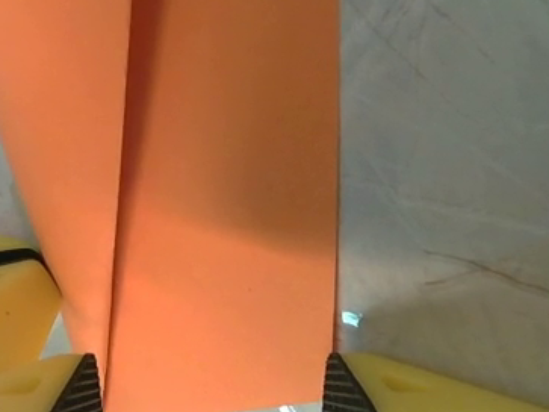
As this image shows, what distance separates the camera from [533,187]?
64 millimetres

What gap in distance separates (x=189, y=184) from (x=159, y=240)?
0.019 meters

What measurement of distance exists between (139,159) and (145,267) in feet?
0.091

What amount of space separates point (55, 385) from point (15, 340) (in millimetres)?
75

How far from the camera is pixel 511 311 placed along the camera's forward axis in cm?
7.5

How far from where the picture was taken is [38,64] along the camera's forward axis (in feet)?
0.355

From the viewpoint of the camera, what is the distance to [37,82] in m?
0.112

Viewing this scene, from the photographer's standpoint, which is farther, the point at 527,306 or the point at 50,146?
the point at 50,146

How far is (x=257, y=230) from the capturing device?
0.094 meters

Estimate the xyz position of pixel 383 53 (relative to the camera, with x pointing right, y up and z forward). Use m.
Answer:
(0.012, 0.017, 0.066)

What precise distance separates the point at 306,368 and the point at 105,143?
0.054 m

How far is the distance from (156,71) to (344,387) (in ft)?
0.174

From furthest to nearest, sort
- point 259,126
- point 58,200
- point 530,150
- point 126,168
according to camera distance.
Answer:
point 58,200
point 126,168
point 259,126
point 530,150

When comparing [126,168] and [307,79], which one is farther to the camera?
[126,168]

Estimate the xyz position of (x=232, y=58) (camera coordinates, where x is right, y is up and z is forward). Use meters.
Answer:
(-0.006, 0.020, 0.078)

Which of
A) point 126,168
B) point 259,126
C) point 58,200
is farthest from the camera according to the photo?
point 58,200

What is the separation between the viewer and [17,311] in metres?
0.143

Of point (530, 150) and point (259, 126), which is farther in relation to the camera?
point (259, 126)

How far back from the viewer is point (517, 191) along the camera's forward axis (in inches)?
2.58

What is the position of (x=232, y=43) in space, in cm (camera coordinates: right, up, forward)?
(-0.6, 2.1, 7.7)

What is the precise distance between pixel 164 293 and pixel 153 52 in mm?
54

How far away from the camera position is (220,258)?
0.342ft

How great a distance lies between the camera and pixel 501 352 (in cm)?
7.9
